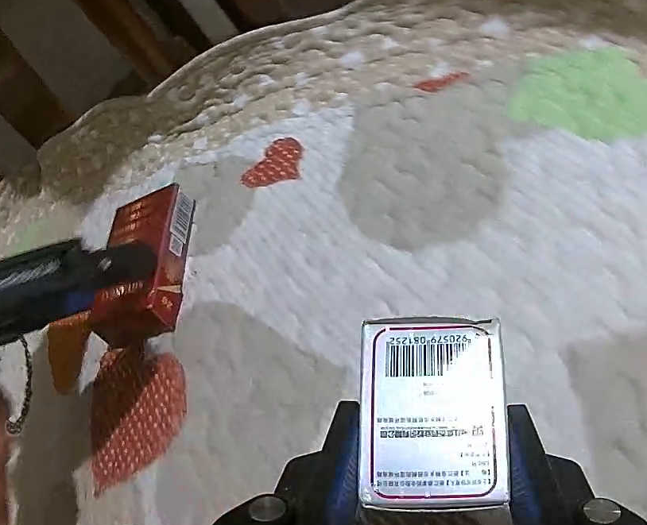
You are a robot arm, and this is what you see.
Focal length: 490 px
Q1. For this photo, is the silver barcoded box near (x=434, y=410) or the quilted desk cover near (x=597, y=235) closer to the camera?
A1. The silver barcoded box, by the look of it.

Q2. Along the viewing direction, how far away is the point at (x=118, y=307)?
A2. Depth: 26.0 cm.

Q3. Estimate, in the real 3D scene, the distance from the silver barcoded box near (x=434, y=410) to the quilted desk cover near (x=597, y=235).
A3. Estimated: 11.8 cm.

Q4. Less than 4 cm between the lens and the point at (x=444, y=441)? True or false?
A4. False

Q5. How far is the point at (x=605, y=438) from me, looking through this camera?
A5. Somewhere near 13.4 cm.

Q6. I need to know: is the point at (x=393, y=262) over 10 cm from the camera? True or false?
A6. True

